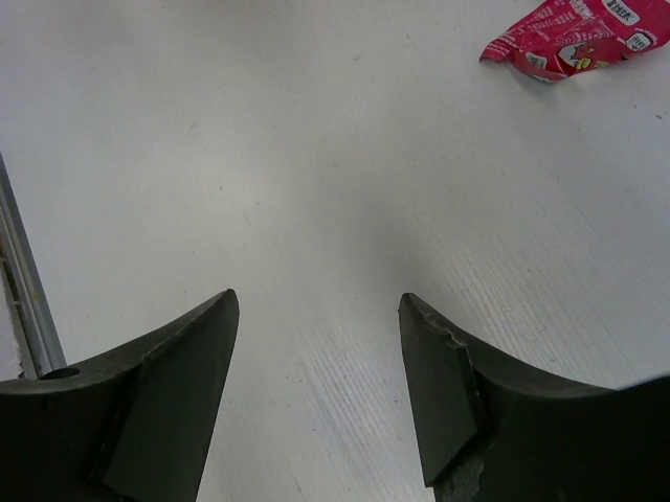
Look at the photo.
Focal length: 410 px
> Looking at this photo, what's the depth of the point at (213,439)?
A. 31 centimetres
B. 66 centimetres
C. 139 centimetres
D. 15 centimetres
A.
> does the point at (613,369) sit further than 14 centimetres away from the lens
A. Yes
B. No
A.
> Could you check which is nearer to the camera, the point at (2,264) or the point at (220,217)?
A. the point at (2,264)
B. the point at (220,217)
B.
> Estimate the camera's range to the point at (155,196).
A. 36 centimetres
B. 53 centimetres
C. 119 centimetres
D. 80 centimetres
A.
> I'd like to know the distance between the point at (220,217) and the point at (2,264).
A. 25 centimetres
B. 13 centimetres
A.
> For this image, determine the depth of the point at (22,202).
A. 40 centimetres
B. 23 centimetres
A.
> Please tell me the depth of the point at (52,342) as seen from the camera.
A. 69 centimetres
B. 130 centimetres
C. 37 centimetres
C.
